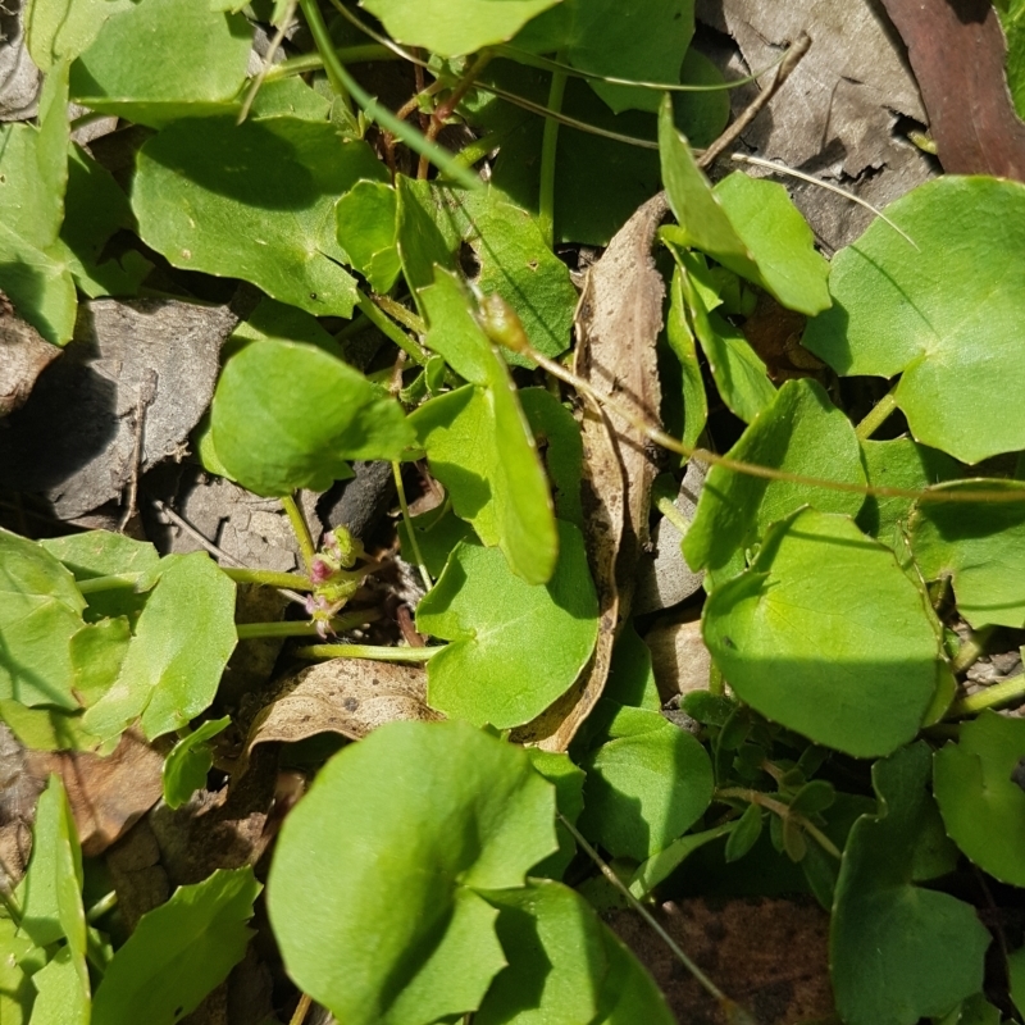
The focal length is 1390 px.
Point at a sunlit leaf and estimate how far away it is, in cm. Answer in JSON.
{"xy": [253, 203], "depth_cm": 23.6}
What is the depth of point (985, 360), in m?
0.227
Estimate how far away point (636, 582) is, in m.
0.239
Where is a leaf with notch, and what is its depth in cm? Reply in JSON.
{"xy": [509, 634], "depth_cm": 22.6}
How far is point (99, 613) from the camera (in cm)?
24.0
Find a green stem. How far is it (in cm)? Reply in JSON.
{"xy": [550, 156], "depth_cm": 23.8}
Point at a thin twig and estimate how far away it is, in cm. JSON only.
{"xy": [757, 101], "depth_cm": 22.7}
